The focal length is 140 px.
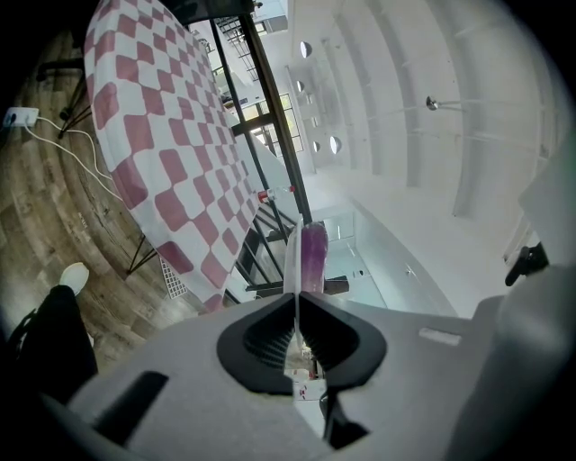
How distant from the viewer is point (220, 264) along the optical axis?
0.367 meters

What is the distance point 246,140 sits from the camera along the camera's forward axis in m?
0.719

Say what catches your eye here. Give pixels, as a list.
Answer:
- eggplant (312, 257)

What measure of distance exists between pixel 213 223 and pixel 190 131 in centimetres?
30.6

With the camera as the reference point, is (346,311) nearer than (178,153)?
Yes

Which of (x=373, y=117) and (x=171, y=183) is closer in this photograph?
(x=171, y=183)

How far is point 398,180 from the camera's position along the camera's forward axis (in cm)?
293.4

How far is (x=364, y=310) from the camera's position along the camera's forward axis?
7.0cm

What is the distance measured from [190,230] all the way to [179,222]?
0.034 m

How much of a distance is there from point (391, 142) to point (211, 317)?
4.446m

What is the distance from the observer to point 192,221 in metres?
0.298

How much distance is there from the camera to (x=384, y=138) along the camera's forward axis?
9.332 feet

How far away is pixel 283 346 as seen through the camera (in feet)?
0.280

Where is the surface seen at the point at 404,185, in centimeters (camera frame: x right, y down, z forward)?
(288.9, -112.7, 275.6)

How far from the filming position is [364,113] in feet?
9.825

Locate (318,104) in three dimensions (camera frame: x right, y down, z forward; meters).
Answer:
(1.051, -4.777, 4.057)

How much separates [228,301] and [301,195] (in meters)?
1.289

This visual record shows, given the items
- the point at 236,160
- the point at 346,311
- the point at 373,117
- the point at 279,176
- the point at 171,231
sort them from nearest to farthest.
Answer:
the point at 346,311 < the point at 171,231 < the point at 236,160 < the point at 279,176 < the point at 373,117
